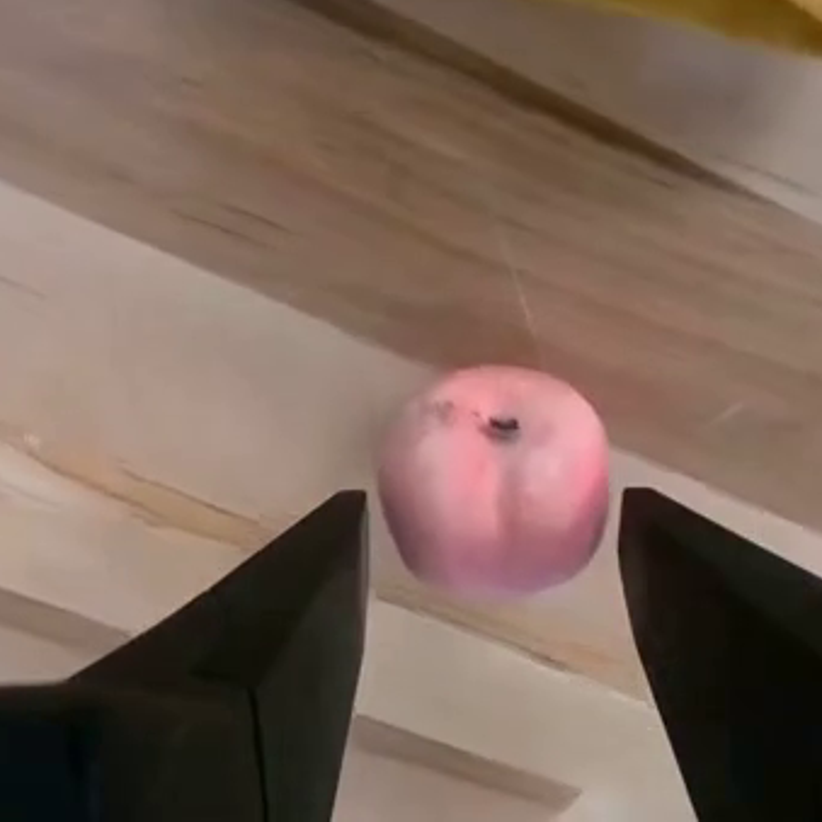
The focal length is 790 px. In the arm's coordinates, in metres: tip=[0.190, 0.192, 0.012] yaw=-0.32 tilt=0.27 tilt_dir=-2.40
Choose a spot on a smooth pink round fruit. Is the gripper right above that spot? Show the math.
Smooth pink round fruit: at (493, 474)
Spot straight below the gripper: (506, 522)
Offset right in the image ≈ -0.002 m
Offset up in the image ≈ 0.015 m
Image right, in the arm's axes = (cos(yaw), sin(yaw)) = (cos(-0.32), sin(-0.32)) = (0.949, -0.315)
Image up, in the arm's axes = (-sin(yaw), cos(yaw)) = (0.315, 0.949)
Move = offset right × image right + offset up × image up = -0.002 × (0.949, -0.315) + 0.015 × (0.315, 0.949) = (0.003, 0.015) m
Target = tip + move = (0.190, 0.192) + (0.003, 0.015) = (0.193, 0.207) m
Distance to move = √(0.003² + 0.015²) = 0.015 m
Lined up (within 0.02 m)? 0.015 < 0.02, so yes
